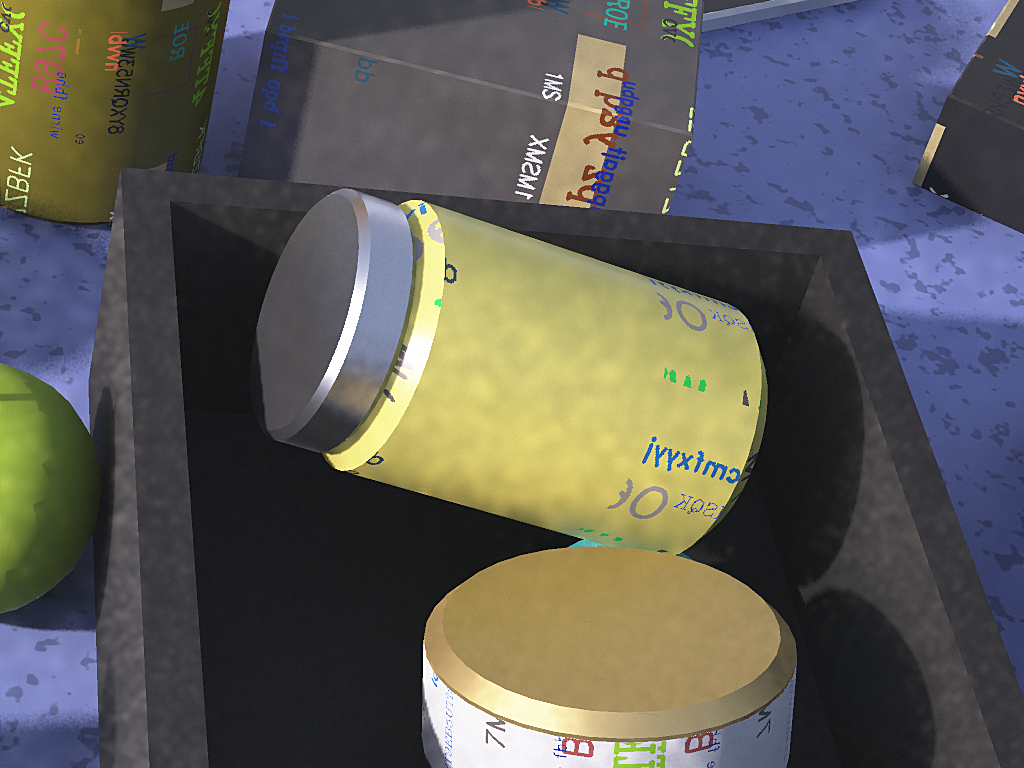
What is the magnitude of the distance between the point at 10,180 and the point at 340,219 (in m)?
0.167

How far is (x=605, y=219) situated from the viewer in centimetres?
68.2

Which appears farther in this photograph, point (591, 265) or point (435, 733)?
point (591, 265)

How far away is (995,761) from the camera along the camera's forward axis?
0.568 meters

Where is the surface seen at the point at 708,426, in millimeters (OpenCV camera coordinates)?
(48, 10, 619)

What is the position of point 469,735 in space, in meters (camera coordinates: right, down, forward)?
(-0.009, 0.077, 0.560)

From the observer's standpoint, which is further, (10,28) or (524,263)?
(10,28)

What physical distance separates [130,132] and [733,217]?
0.676 ft

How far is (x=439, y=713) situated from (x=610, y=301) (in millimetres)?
111

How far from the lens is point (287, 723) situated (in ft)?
2.046

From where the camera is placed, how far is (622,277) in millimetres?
627

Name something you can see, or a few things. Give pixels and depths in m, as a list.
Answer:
- box [480, 98]: 0.746 m

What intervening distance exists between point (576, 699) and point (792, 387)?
0.590 ft

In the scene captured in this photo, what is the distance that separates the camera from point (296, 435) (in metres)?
0.598

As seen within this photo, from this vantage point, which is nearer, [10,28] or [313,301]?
[313,301]

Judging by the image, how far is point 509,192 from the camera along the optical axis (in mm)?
767

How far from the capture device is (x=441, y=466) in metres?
0.604

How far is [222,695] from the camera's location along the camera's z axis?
62.6cm
